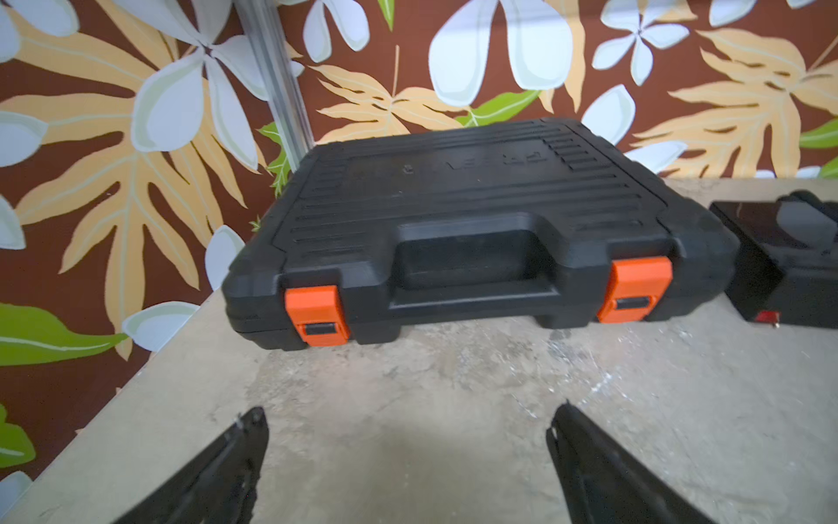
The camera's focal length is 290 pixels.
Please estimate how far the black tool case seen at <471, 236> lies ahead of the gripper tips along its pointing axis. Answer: Roughly 14.4 centimeters
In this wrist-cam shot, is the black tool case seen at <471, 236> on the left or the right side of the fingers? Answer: Right
